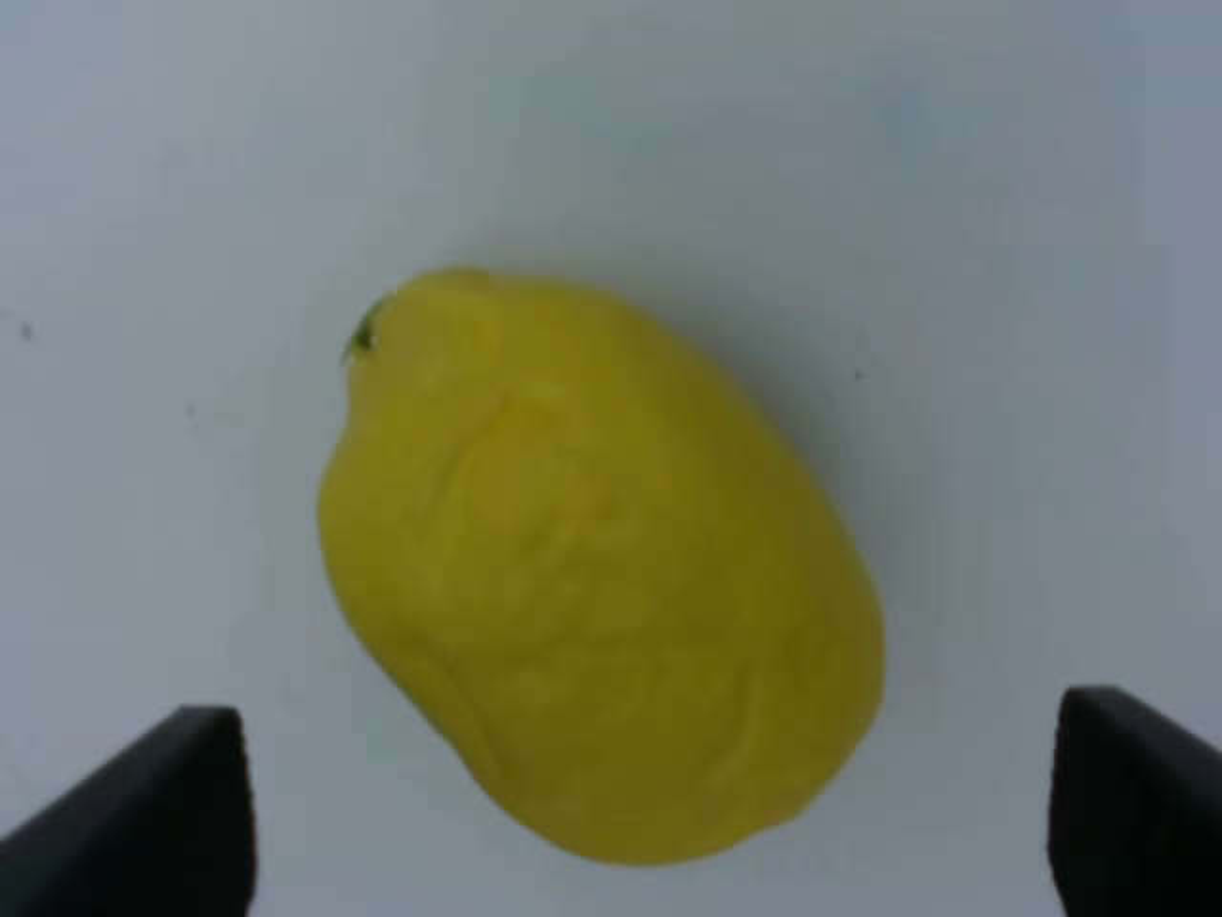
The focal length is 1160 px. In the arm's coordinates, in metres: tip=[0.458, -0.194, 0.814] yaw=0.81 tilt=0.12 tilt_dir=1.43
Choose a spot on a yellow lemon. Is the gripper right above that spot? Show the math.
Yellow lemon: pixel (594, 575)
Spot straight below the gripper: (608, 636)
Gap right in the picture ≈ -0.002 m
Gap up in the picture ≈ 0.006 m
Picture right, in the arm's axes = (cos(yaw), sin(yaw)) = (cos(0.81), sin(0.81)) = (0.689, 0.724)
Picture up, in the arm's axes = (-sin(yaw), cos(yaw)) = (-0.724, 0.689)
Move = gap right * picture right + gap up * picture up = -0.002 * (0.689, 0.724) + 0.006 * (-0.724, 0.689) = (-0.006, 0.003) m
Goal = tip + move = (0.458, -0.194) + (-0.006, 0.003) = (0.452, -0.191) m
Distance to move = sqrt((-0.006)^2 + 0.003^2) = 0.007 m
Lined up (within 0.02 m)? 0.007 < 0.02, so yes
